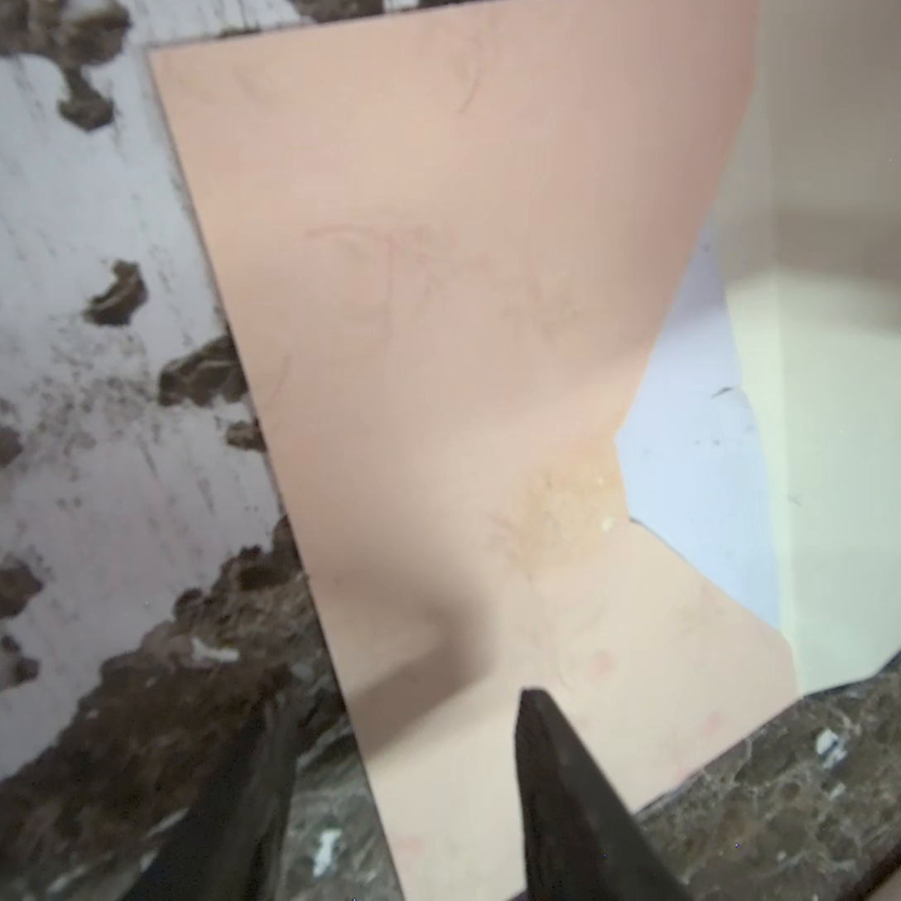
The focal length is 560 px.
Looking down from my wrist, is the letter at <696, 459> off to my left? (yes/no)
No.
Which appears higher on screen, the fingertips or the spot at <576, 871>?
The fingertips are higher in the picture.
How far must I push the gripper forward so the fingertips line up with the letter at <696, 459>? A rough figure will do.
Around 4 centimeters forward.
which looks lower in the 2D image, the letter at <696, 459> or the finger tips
In the 2D image, the finger tips appear lower than the letter at <696, 459>.
